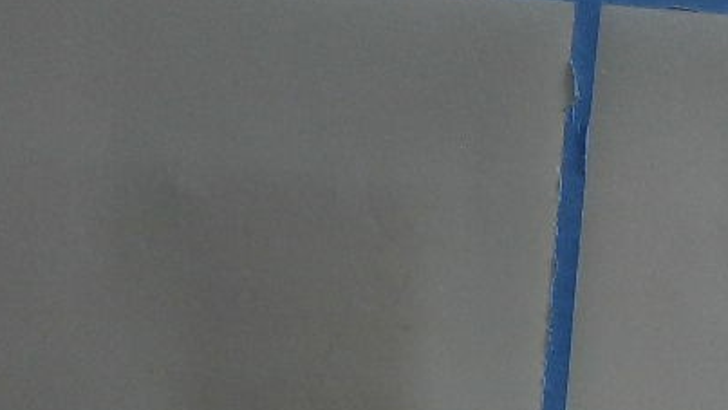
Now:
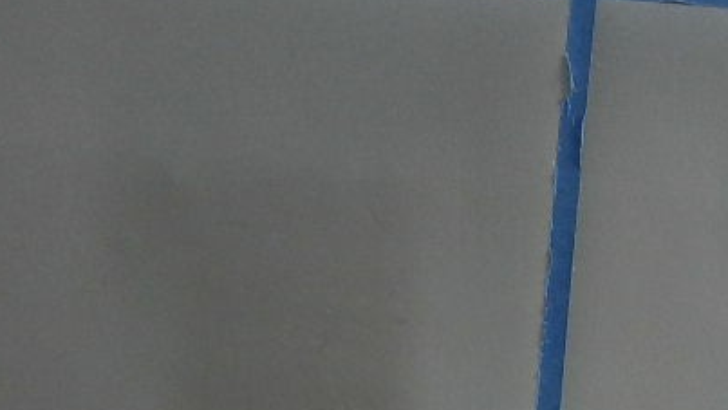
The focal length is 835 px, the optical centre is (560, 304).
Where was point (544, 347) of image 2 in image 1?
[549, 353]
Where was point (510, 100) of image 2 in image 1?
[514, 107]
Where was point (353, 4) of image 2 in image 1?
[358, 11]
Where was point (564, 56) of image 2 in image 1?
[568, 63]
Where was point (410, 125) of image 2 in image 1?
[415, 132]
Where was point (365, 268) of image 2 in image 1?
[370, 274]
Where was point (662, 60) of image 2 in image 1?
[666, 67]
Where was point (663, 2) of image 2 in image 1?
[668, 9]
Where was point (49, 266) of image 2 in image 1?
[55, 273]
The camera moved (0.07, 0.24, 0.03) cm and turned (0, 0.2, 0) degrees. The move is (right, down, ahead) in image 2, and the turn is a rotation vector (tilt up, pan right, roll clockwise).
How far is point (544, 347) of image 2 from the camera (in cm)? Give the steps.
Same point in image 1: (549, 353)
Lens distortion: small
With the camera's turn undone = (549, 353) rotated by (0, -0.2, 0) degrees = (546, 353)
Parallax in y = 353 - 347 = 6 px, too small to triangulate
Depth: about 33.8 cm
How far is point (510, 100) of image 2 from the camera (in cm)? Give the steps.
Same point in image 1: (514, 107)
Lens distortion: small
With the camera's turn undone = (514, 107) rotated by (0, -0.2, 0) degrees = (511, 107)
Parallax in y = 107 - 100 = 7 px, too small to triangulate
Depth: about 32.6 cm
